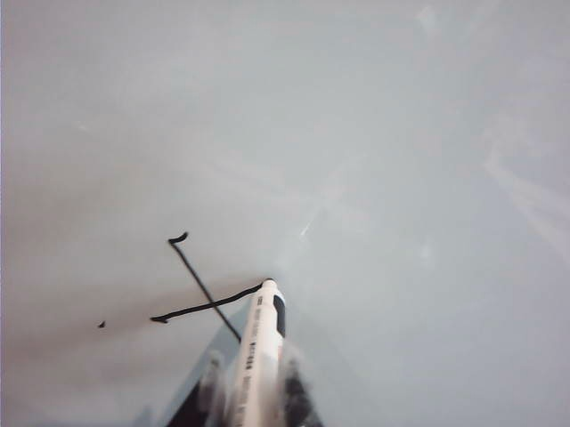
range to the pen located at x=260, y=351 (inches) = 4.3
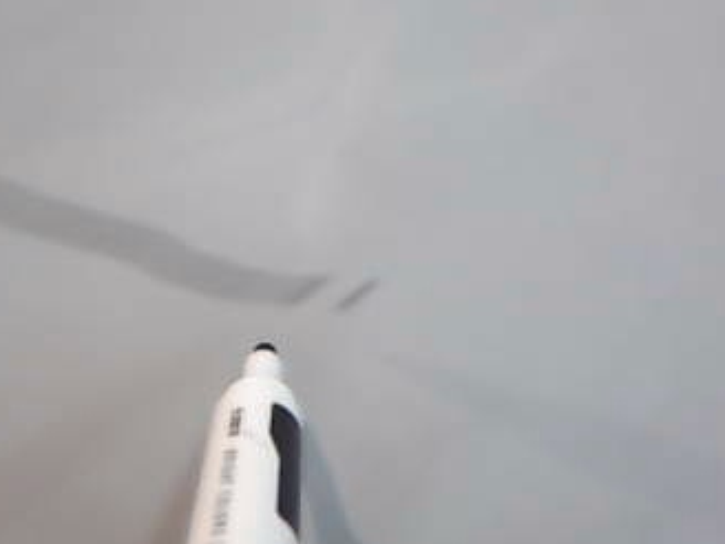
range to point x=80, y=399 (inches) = 8.5
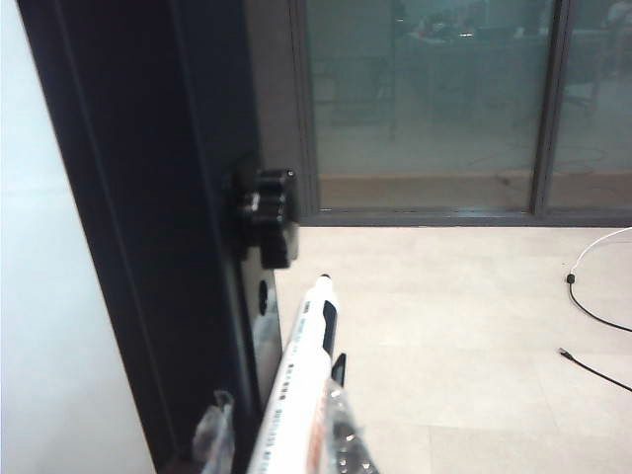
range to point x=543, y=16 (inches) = 67.1
